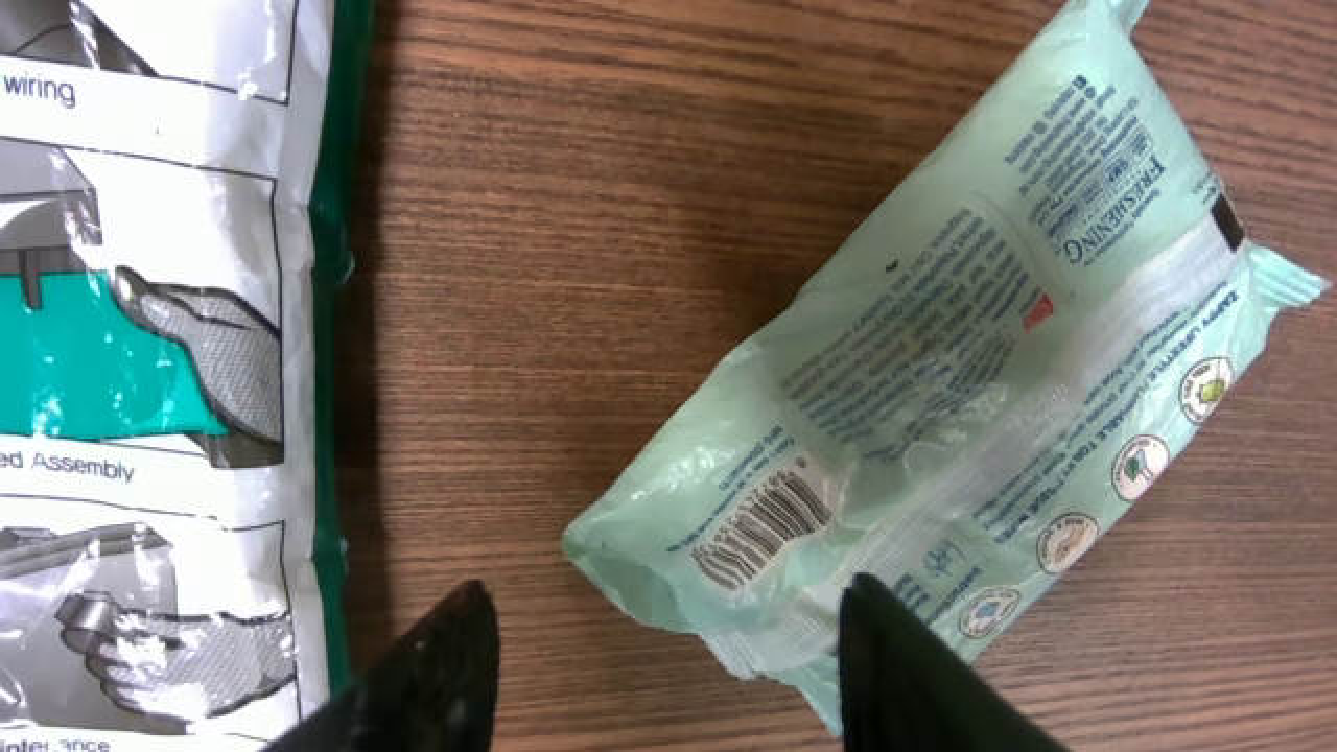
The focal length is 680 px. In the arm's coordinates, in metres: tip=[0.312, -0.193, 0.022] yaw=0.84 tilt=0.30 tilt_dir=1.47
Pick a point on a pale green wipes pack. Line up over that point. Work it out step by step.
Pale green wipes pack: at (930, 431)
Going straight down, the gripper lands at: (640, 558)
Offset right in the picture ≈ 0.049 m
Offset up in the picture ≈ 0.019 m
Picture right, in the arm's axes = (cos(yaw), sin(yaw)) = (cos(0.84), sin(0.84)) = (0.667, 0.745)
Picture up, in the arm's axes = (-sin(yaw), cos(yaw)) = (-0.745, 0.667)
Move = offset right × picture right + offset up × picture up = 0.049 × (0.667, 0.745) + 0.019 × (-0.745, 0.667) = (0.019, 0.049) m
New position = tip + move = (0.312, -0.193) + (0.019, 0.049) = (0.331, -0.144) m
Length of the move = √(0.019² + 0.049²) = 0.053 m
Already lined up (within 0.02 m)? 0.053 ≥ 0.02, so no
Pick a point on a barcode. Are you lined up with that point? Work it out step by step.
Barcode: at (782, 514)
Going straight down, the gripper lands at: (640, 558)
Offset right in the picture ≈ 0.024 m
Offset up in the picture ≈ 0.006 m
Picture right, in the arm's axes = (cos(yaw), sin(yaw)) = (cos(0.84), sin(0.84)) = (0.667, 0.745)
Picture up, in the arm's axes = (-sin(yaw), cos(yaw)) = (-0.745, 0.667)
Move = offset right × picture right + offset up × picture up = 0.024 × (0.667, 0.745) + 0.006 × (-0.745, 0.667) = (0.012, 0.022) m
New position = tip + move = (0.312, -0.193) + (0.012, 0.022) = (0.324, -0.171) m
Length of the move = √(0.012² + 0.022²) = 0.025 m
Lined up (within 0.02 m)? 0.025 ≥ 0.02, so no
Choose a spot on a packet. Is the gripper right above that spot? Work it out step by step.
Packet: at (174, 247)
Going straight down, the gripper lands at: (640, 558)
Offset right in the picture ≈ -0.060 m
Offset up in the picture ≈ 0.050 m
Picture right, in the arm's axes = (cos(yaw), sin(yaw)) = (cos(0.84), sin(0.84)) = (0.667, 0.745)
Picture up, in the arm's axes = (-sin(yaw), cos(yaw)) = (-0.745, 0.667)
Move = offset right × picture right + offset up × picture up = -0.060 × (0.667, 0.745) + 0.050 × (-0.745, 0.667) = (-0.077, -0.011) m
New position = tip + move = (0.312, -0.193) + (-0.077, -0.011) = (0.235, -0.204) m
Length of the move = √((-0.077)² + (-0.011)²) = 0.078 m
Lined up (within 0.02 m)? 0.078 ≥ 0.02, so no
